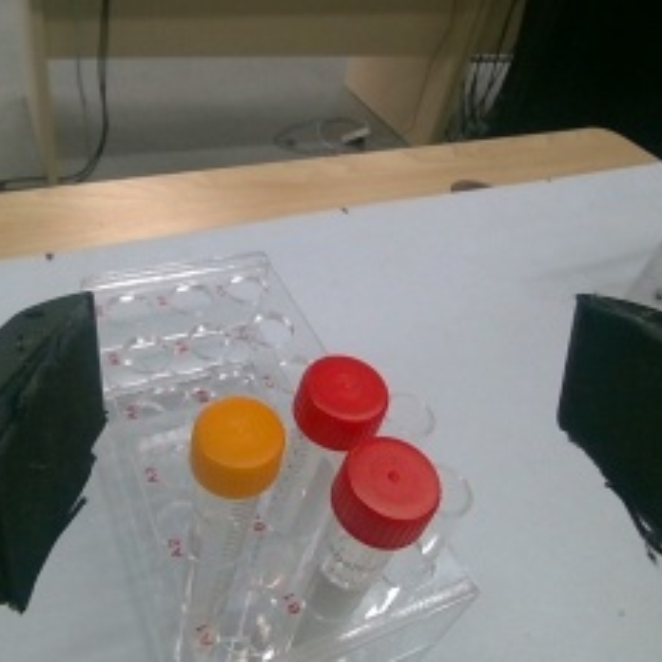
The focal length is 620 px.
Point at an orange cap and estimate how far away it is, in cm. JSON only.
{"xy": [235, 452], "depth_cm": 13.3}
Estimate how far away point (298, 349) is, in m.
0.232
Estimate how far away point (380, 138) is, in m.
2.073
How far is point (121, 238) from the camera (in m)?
0.410
